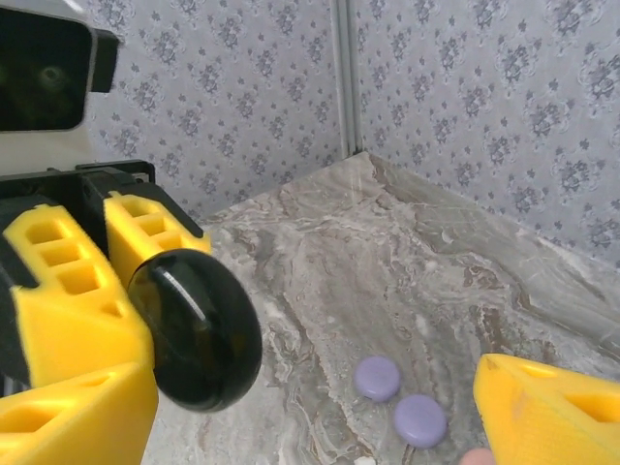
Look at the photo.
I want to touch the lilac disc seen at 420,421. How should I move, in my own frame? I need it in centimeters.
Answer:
10.4 centimeters right, 24.3 centimeters down, 17.7 centimeters forward
